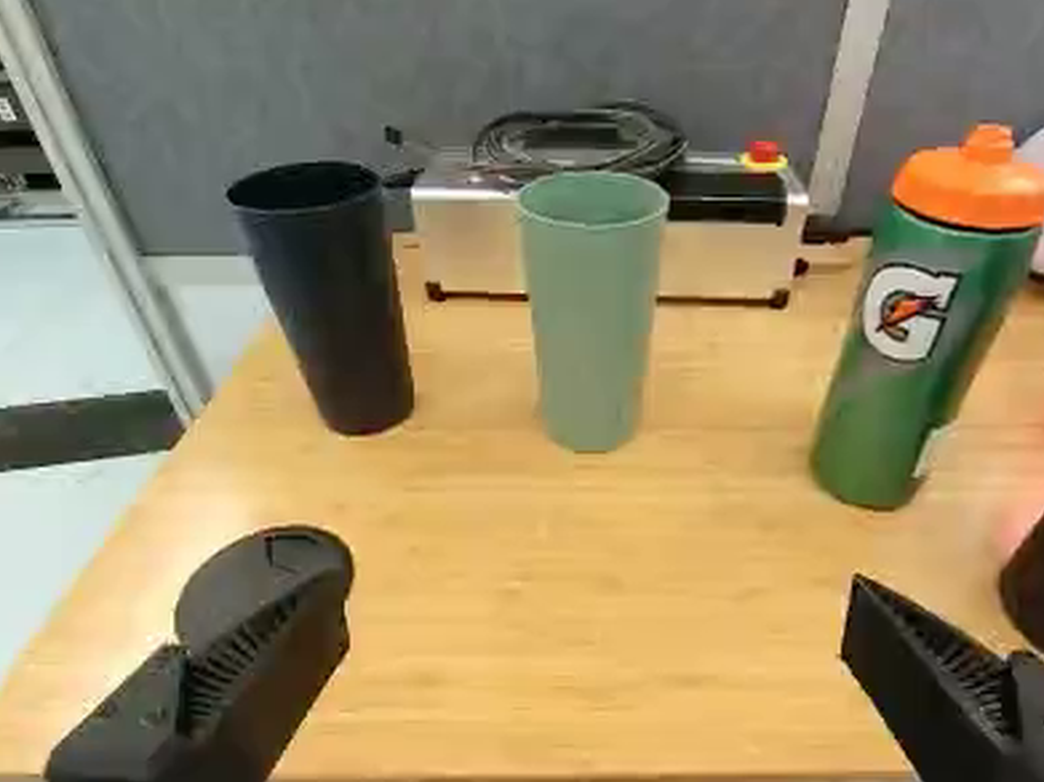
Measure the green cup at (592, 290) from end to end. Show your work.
True size ≈ 18.4 cm
Edges: (592, 172), (592, 452)
Size in pixels = 452 - 172 = 280 px
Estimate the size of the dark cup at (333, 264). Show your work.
True size ≈ 18.0 cm
Edges: (294, 163), (394, 422)
Size in pixels = √((394 - 294)² + (422 - 163)²) = 278 px
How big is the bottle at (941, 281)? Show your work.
True size ≈ 21.6 cm
Edges: (872, 504), (989, 127)
Size in pixels = √((989 - 872)² + (504 - 127)²) = 395 px
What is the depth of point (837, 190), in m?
0.751
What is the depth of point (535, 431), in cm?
47.1
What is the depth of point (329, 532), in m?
0.393
